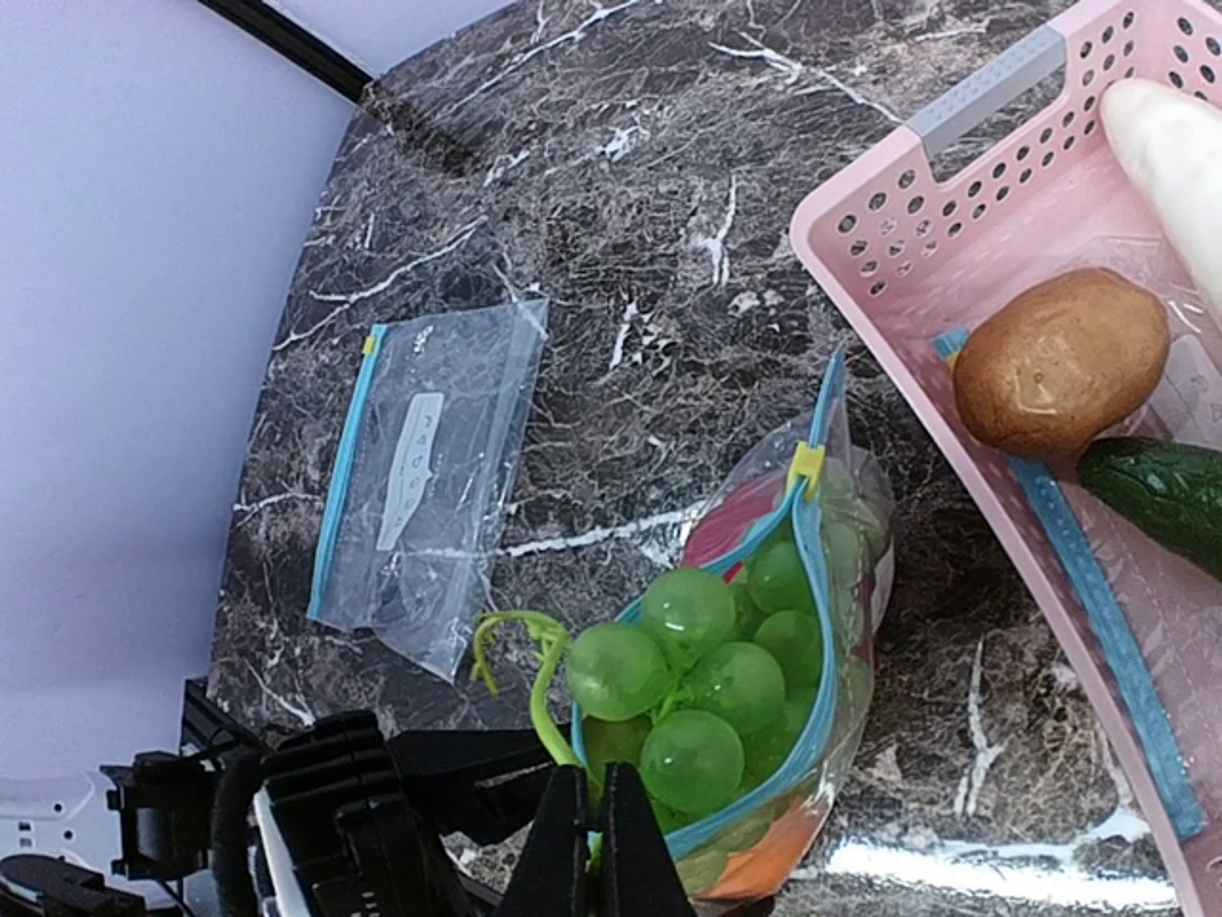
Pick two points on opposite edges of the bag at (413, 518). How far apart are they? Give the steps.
True span ≈ 22.1 cm
Endpoints: (386, 642), (460, 311)
Span in pixels = √((460 - 386)² + (642 - 311)²) = 339 px
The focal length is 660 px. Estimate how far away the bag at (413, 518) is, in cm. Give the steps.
Depth = focal length · true span / span in pixels = 660 · 22.1 / 339 = 43.0 cm
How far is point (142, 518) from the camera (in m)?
0.530
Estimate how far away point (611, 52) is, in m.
0.423
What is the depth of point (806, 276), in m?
0.297
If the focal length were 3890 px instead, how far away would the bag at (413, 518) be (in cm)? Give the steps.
Depth = focal length · true span / span in pixels = 3890 · 22.1 / 339 = 253.6 cm
